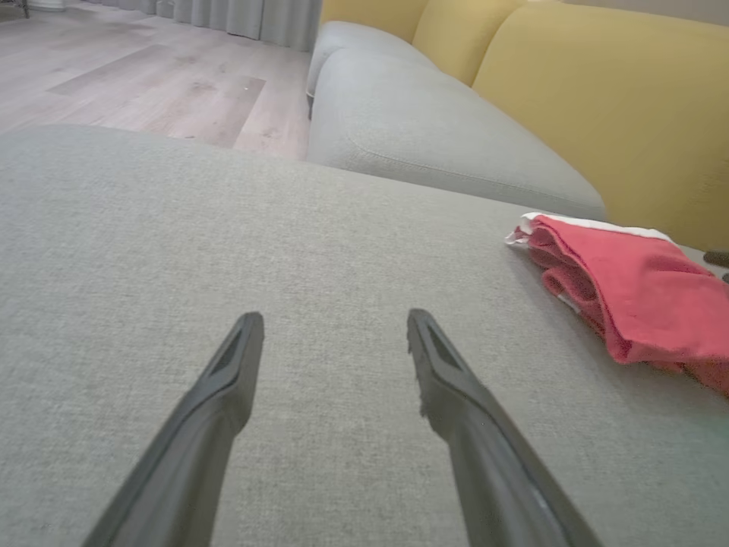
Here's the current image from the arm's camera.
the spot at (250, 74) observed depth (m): 2.23
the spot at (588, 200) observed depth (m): 0.74
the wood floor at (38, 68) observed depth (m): 1.45
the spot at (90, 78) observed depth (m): 1.51
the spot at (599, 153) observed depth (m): 0.87
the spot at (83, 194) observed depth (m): 0.26
